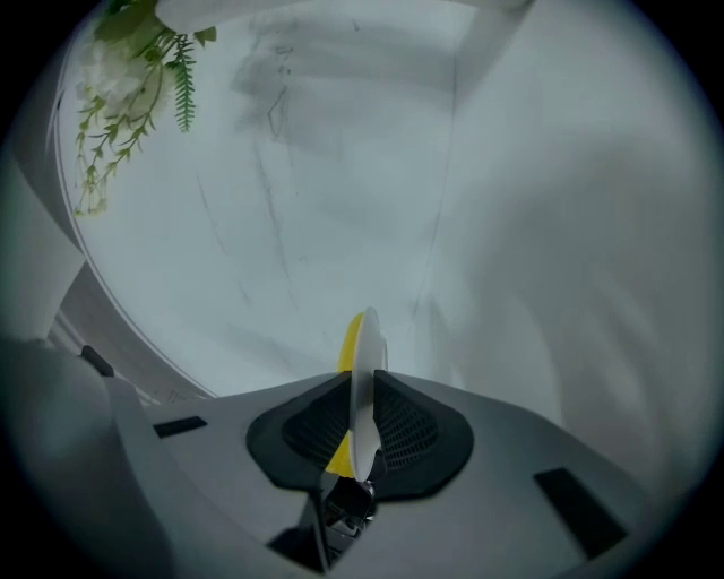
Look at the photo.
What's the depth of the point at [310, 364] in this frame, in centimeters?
46.0
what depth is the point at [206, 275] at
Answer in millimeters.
275
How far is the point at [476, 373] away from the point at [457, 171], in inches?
12.5
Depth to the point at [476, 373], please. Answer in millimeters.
256
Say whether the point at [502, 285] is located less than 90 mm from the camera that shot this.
No
